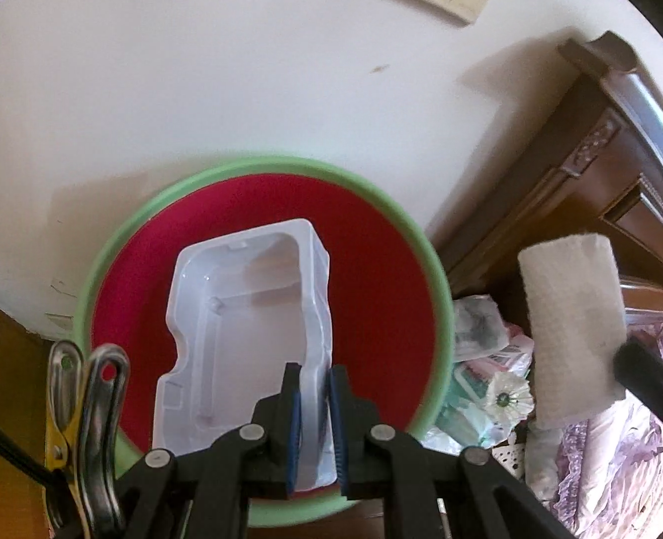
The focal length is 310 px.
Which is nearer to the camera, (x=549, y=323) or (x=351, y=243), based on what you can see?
(x=549, y=323)

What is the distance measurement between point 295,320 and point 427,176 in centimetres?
20.4

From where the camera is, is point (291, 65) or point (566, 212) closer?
point (291, 65)

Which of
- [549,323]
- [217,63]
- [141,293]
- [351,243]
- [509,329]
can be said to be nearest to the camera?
[549,323]

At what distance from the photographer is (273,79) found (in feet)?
0.585

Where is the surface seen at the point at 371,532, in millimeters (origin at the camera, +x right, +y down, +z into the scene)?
(61, 345, 294)

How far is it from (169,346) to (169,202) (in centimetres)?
11.1

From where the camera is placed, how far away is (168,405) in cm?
11.9

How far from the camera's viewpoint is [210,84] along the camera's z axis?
17.1 cm

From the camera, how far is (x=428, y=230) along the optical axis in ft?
1.165

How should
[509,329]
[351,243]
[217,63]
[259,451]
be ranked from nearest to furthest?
[259,451]
[217,63]
[351,243]
[509,329]

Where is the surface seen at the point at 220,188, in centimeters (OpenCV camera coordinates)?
(-8.6, -6.5, 22.6)

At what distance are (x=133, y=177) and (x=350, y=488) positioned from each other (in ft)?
0.901

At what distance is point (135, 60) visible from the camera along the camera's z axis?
0.135 metres

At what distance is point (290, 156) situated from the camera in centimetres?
24.0

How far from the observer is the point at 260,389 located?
0.444 feet

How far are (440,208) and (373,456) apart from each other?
0.298 m

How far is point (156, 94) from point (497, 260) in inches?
16.16

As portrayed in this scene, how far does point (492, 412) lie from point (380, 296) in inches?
8.22

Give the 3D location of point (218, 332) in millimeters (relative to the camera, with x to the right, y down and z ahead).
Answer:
(-61, 34, 157)

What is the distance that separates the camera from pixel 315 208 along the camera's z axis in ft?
0.812

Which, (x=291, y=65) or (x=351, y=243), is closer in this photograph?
(x=291, y=65)

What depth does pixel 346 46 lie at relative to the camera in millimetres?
163
